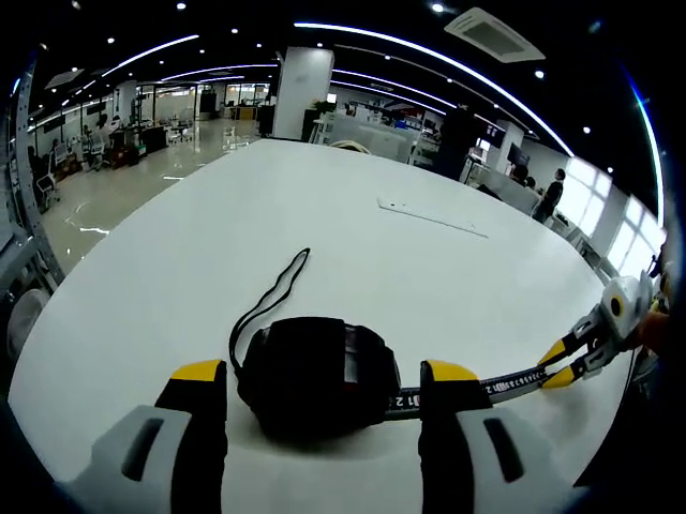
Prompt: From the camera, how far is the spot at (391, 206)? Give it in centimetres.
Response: 45.9 centimetres.

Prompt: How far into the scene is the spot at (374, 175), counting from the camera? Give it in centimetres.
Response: 64.2 centimetres.

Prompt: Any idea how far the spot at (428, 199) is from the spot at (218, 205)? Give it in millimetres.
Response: 513 millimetres.

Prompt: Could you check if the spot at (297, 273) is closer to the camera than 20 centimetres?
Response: No.

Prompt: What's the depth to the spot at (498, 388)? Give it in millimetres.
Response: 152 millimetres.

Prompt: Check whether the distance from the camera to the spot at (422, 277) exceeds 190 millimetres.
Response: Yes.

